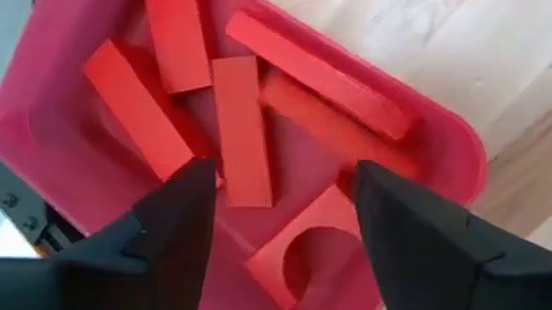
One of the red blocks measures 0.022 m across.
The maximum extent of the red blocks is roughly 0.072 m.
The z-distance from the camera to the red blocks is 0.202 m.
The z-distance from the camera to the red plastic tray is 0.198 m.
